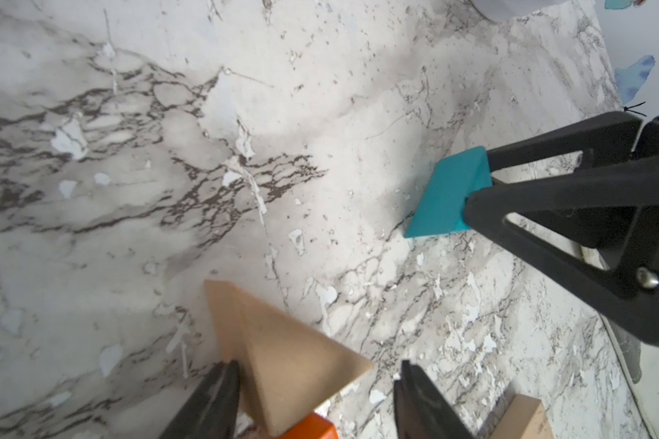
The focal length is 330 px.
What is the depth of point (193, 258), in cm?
11.1
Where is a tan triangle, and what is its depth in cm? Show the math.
Location: (297, 366)
Edge pixels: (241, 407), (292, 317)
Size in the image = √((292 - 241)² + (407 - 317)²) = 103 px
Real size ≈ 2.9 cm
Distance from the camera = focal length · real size / size in the image = 330 · 2.9 / 103 = 9.3 cm
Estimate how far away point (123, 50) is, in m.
0.110
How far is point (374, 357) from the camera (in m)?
0.147
